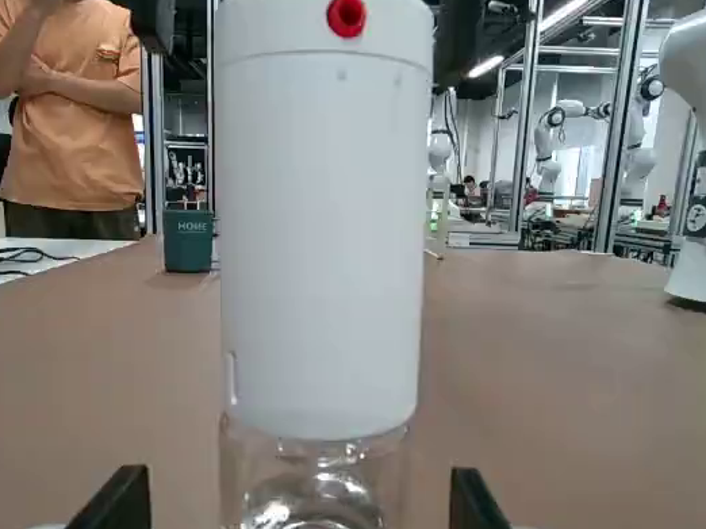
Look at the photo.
Input: Tell me the up/down offset of the white lid @ (257, 15) relative to the end effector's line of sight in the wrist image. I need it in cm.
Output: up 12.1 cm
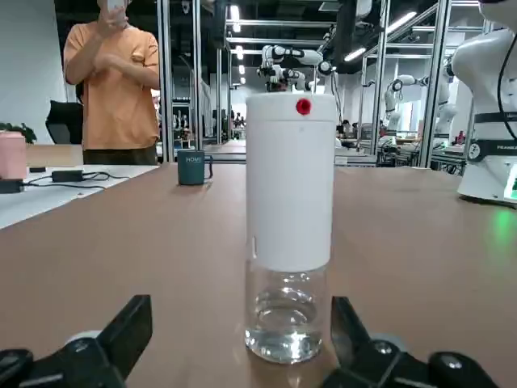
Input: Tell me the up/down offset of the bottle @ (292, 127) relative to the end effector's line of sight in the wrist image. I need it in cm.
Output: up 8.8 cm
